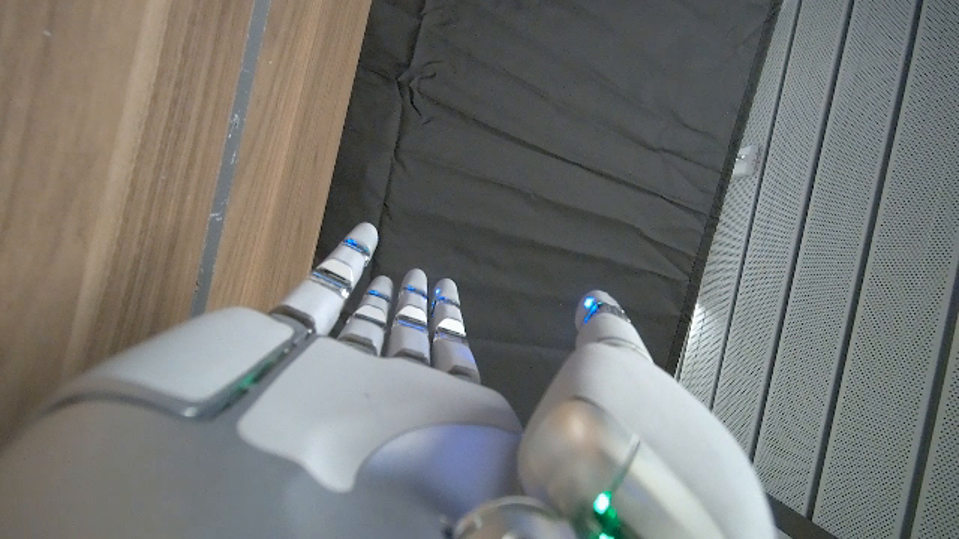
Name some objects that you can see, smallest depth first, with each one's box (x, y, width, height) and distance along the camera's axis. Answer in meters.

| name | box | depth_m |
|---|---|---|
| brown wooden panel | [208, 0, 162, 308] | 0.317 |
| black fabric sheet | [318, 0, 452, 419] | 0.674 |

